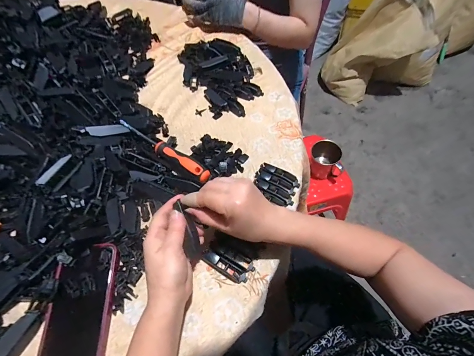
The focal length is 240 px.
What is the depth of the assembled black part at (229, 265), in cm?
36.3
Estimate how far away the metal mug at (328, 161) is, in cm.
78.2
